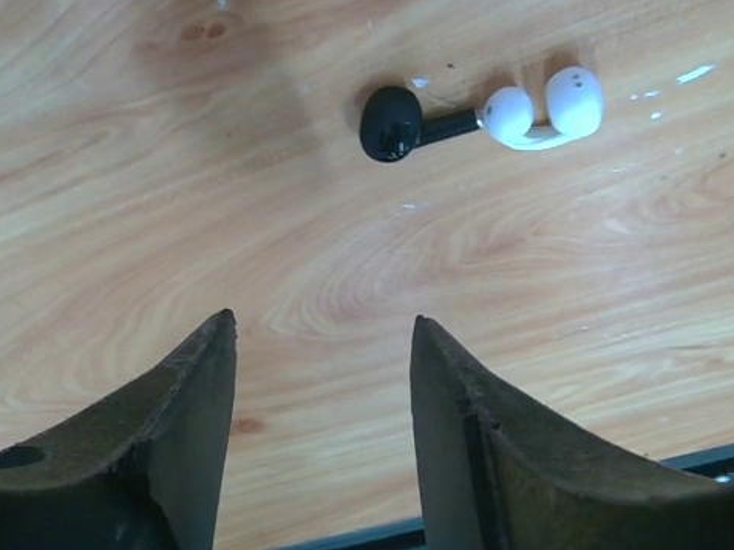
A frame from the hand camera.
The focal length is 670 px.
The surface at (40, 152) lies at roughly 16.7 centimetres from the camera.
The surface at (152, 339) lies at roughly 22.5 centimetres from the camera.
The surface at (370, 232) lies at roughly 20.0 centimetres from the camera.
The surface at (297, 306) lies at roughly 22.0 centimetres from the camera.
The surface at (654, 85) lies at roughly 17.3 centimetres from the camera.
